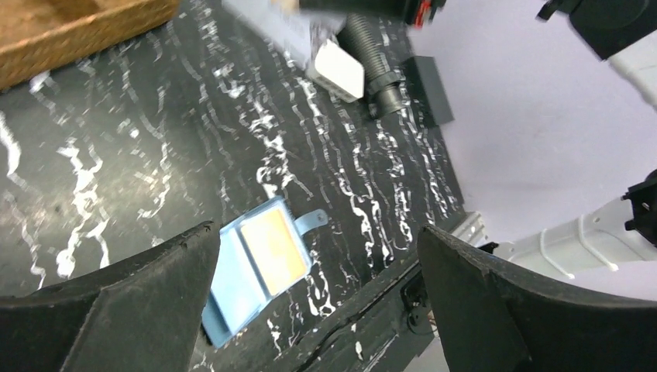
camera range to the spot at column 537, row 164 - 28.3 inches
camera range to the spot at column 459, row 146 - 32.1 inches
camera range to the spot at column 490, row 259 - 3.9 inches
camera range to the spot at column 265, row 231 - 15.1 inches
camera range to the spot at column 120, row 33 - 12.3 inches
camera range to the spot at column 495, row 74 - 28.4 inches
